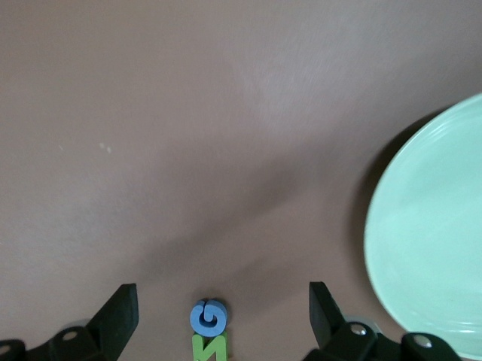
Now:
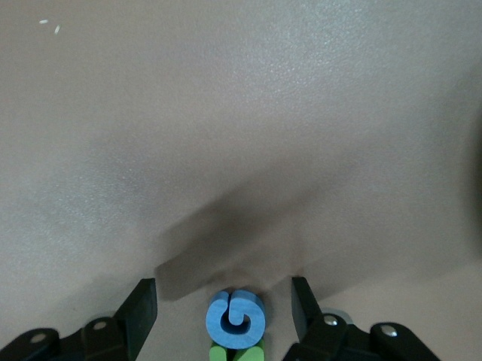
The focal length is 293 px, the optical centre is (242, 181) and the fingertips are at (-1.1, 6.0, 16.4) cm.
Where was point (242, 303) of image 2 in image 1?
[212, 308]
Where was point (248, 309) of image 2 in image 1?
[216, 312]
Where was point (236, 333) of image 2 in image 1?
[208, 327]
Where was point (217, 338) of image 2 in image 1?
[196, 329]
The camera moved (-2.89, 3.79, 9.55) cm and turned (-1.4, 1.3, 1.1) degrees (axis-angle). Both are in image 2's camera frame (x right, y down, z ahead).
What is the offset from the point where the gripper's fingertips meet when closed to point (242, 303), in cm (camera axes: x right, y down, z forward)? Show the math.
In image 1: (212, 308)
Lens distortion: small
Without the rotation = (212, 308) rotated by (1.4, -1.3, -1.1) degrees = (208, 300)
Disparity in x = 208 − 242 = -34 px
Pixels from centre = 208 − 242 = -34 px
Depth = (focal length × move right − pixels from centre × move ahead) ÷ disparity = (293 × (-2.89) − (-34) × 9.55) ÷ (-34) = (-846.77 − (-324.7)) ÷ (-34) = -522.07 ÷ (-34) = 15.4 cm
Right of the camera = (x − centre x) × depth ÷ focal length = (242 − 242) × 15.4 ÷ 293 = 0.0 cm
Down from the camera = (y − centre y) × depth ÷ focal length = (303 − 181) × 15.4 ÷ 293 = 6.4 cm
Offset = (right, down, depth) − fingertips = (0.0, 6.4, 15.4) − (-1.1, 6.0, 16.4) = (1.1, 0.4, -1.0) cm
Would closing now pinch that exact spot? yes
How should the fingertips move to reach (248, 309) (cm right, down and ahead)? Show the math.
In image 1: (216, 312)
Lens distortion: small
Without the rotation = (216, 312) rotated by (1.4, -1.3, -1.1) degrees = (212, 304)
Disparity in x = 212 − 248 = -36 px
Pixels from centre = 212 − 242 = -30 px
Depth = (focal length × move right − pixels from centre × move ahead) ÷ disparity = (293 × (-2.89) − (-30) × 9.55) ÷ (-36) = (-846.77 − (-286.5)) ÷ (-36) = -560.27 ÷ (-36) = 15.6 cm
Right of the camera = (x − centre x) × depth ÷ focal length = (248 − 242) × 15.6 ÷ 293 = 0.3 cm
Down from the camera = (y − centre y) × depth ÷ focal length = (309 − 181) × 15.6 ÷ 293 = 6.8 cm
Offset = (right, down, depth) − fingertips = (0.3, 6.8, 15.6) − (-1.1, 6.0, 16.4) = (1.4, 0.8, -0.8) cm
Would closing now pinch that exact spot? yes
